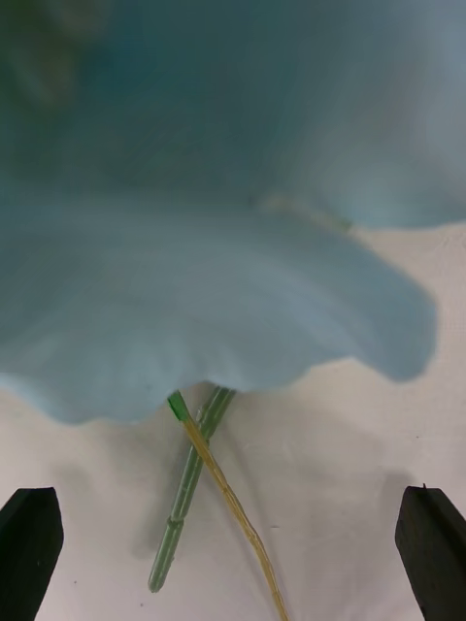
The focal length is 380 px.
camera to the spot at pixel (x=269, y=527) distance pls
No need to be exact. Estimated at 0.12 m.
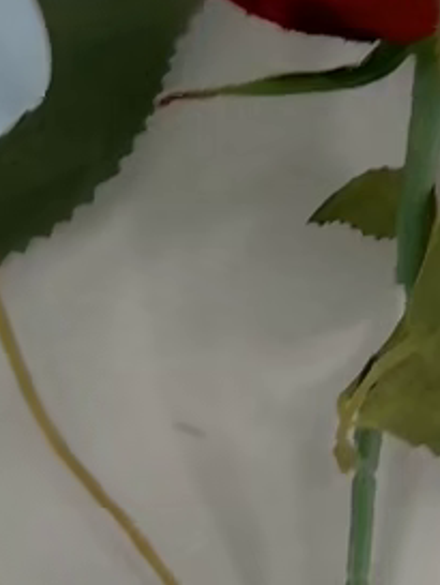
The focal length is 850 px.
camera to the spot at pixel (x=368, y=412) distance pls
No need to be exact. Estimated at 0.15 m.
